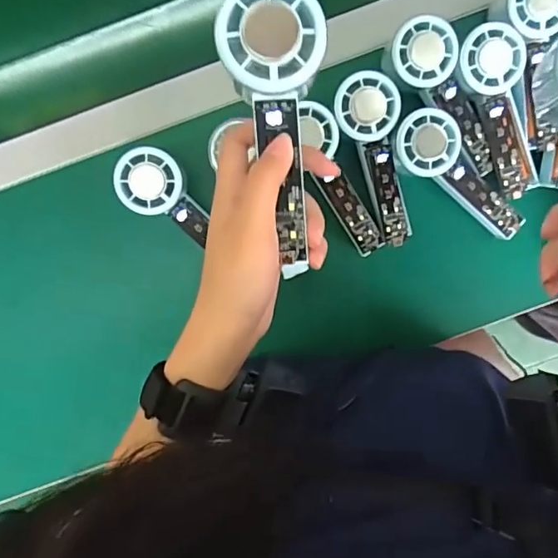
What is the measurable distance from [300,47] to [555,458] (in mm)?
286

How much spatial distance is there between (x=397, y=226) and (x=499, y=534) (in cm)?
27.6

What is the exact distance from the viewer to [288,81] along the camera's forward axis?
0.284m

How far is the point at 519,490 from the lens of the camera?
31.9 cm

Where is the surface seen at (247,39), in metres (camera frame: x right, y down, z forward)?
(-0.016, -0.125, 0.277)

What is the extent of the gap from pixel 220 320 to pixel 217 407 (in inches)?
2.13

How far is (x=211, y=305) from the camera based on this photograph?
0.294 meters

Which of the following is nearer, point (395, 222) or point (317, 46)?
point (317, 46)

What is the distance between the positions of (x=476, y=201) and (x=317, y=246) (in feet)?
0.794

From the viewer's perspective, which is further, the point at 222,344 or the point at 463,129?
the point at 463,129

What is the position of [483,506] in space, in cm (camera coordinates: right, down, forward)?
(12.4, 13.8, 30.7)

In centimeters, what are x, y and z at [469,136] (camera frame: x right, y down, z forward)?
(17.5, -13.1, 47.3)

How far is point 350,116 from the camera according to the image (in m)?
0.460

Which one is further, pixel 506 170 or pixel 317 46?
pixel 506 170

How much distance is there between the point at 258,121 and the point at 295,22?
55mm

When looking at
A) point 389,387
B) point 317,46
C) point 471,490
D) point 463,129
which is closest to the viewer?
point 317,46

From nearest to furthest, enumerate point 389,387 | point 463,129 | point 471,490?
point 471,490 → point 389,387 → point 463,129

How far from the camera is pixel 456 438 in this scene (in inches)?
13.54

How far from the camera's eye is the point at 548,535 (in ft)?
0.972

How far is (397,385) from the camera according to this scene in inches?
14.94

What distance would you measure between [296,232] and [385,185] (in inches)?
7.93

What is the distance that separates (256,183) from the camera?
0.285m

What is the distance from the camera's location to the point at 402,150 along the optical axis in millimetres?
458
